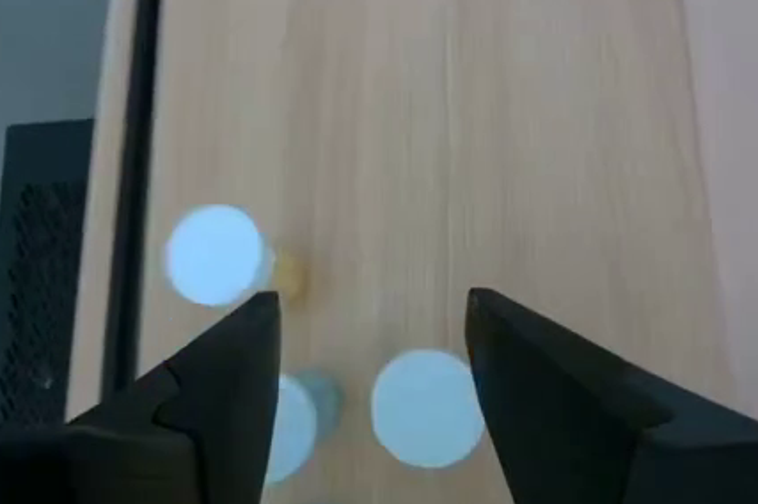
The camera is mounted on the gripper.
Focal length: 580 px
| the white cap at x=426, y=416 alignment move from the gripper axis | Right: 1.4 cm, then down: 3.2 cm. |
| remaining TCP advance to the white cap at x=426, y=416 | 1.1 cm. |
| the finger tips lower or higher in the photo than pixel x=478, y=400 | Higher. |
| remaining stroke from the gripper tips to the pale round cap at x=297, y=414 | 1.7 cm. |
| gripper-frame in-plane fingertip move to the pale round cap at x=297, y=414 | Left: 1.6 cm, then down: 3.6 cm. |
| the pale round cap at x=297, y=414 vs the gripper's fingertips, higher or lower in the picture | Lower. |
